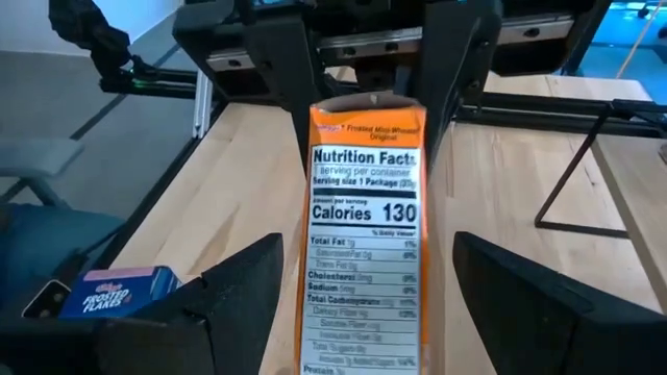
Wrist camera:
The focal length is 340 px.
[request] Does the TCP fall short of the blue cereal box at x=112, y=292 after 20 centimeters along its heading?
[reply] No.
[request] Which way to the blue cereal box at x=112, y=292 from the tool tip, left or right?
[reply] left
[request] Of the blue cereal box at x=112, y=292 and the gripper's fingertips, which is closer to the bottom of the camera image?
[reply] The blue cereal box at x=112, y=292.
